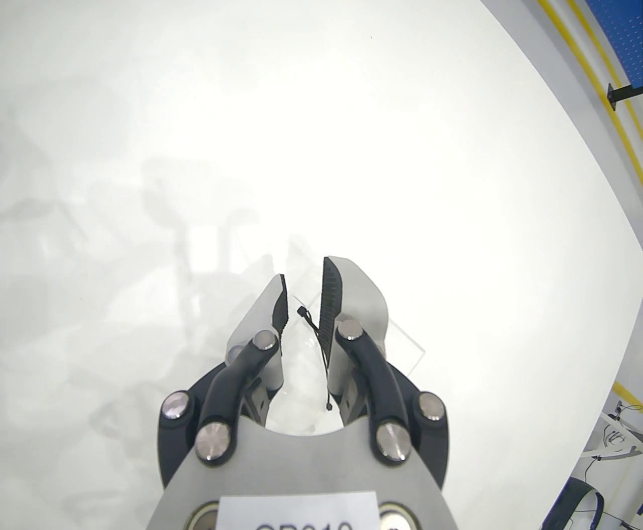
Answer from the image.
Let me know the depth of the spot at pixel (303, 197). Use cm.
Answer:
17.5 cm
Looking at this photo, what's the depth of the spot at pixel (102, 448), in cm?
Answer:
15.3 cm
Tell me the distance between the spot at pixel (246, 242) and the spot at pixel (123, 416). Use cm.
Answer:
13.9 cm
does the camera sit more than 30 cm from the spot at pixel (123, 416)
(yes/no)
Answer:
no
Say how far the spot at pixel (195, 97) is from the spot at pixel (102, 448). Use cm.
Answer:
23.9 cm
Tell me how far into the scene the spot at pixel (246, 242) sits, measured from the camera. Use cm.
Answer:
16.7 cm
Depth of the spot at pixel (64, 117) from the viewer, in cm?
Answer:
12.7 cm
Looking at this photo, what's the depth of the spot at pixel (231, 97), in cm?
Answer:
15.3 cm
